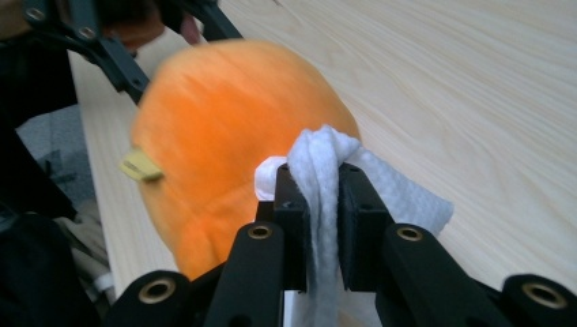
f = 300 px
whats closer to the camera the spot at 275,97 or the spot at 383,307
The spot at 383,307
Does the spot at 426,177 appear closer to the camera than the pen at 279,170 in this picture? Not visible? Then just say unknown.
unknown
